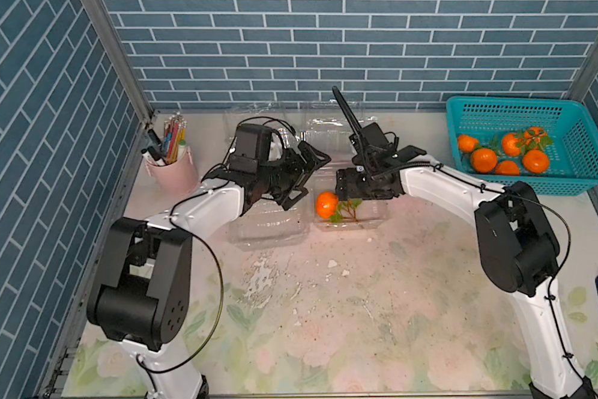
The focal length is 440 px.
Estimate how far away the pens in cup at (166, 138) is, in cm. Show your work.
Actual size ≈ 13.1 cm
Edge pixels: (153, 164), (179, 113)
Size in the image = √((179 − 153)² + (164 − 113)²) = 57 px
Depth = focal length × actual size / size in the image = 440 × 13.1 / 57 = 101.1 cm
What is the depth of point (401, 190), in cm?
76.1
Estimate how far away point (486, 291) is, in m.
0.92
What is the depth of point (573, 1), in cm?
101.4
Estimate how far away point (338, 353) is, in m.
0.83
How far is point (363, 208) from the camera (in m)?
1.03
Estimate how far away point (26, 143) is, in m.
0.79
